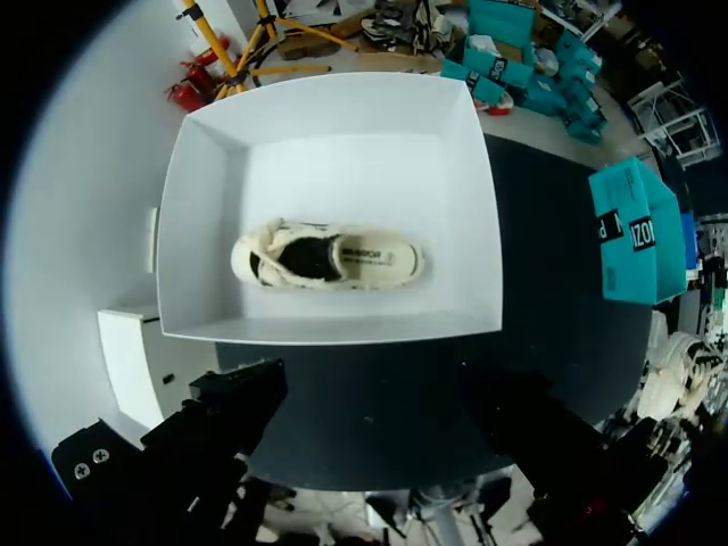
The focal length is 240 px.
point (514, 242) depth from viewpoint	0.347 metres
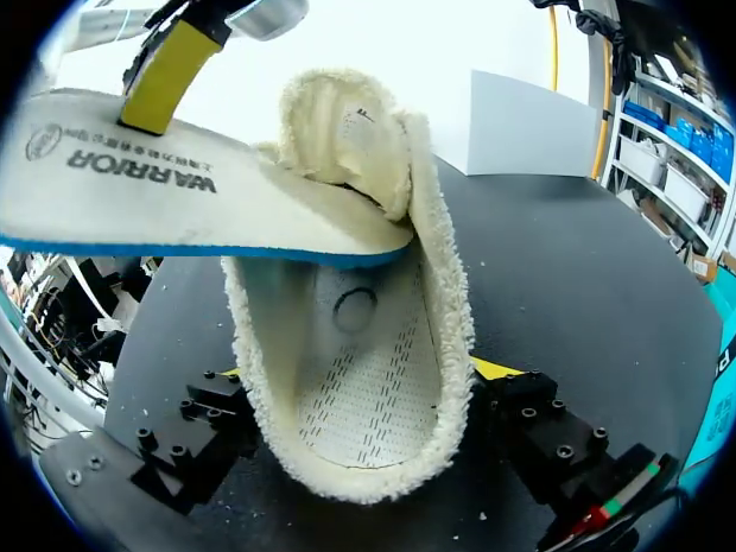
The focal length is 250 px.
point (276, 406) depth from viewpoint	0.066 metres
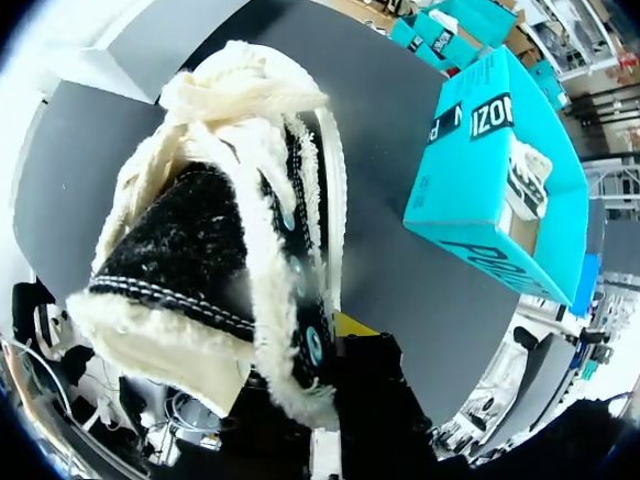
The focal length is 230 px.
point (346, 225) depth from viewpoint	0.286 metres
